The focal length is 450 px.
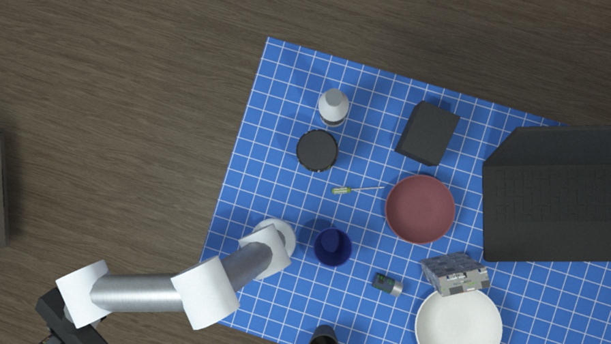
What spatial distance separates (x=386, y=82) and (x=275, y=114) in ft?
0.852

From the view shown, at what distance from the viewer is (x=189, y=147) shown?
1.986m

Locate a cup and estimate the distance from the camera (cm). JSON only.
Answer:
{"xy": [333, 247], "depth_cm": 102.2}

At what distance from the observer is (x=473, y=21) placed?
192.0 cm

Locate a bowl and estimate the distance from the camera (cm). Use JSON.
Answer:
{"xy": [458, 319], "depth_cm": 100.6}

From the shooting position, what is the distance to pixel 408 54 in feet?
6.348

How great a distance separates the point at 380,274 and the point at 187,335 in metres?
1.290

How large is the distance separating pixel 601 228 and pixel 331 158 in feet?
2.013

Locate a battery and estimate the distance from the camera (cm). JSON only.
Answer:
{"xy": [387, 284], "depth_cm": 98.6}

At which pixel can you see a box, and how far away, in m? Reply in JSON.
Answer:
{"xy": [427, 134], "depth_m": 0.921}

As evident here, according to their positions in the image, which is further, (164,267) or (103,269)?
(164,267)

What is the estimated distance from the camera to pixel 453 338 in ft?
3.302

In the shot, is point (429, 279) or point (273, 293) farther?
point (273, 293)

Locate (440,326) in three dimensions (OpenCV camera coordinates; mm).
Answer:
(298, 342, 1008)

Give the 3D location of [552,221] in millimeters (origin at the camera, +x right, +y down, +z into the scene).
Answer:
(535, 107, 987)

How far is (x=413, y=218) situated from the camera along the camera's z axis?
101.2 cm

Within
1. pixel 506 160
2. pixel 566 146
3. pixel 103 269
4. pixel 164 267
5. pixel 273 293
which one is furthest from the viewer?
pixel 164 267

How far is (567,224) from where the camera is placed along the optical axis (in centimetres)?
98.6

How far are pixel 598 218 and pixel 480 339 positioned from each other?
14.34 inches

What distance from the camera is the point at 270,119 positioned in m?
1.034

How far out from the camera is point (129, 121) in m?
2.001
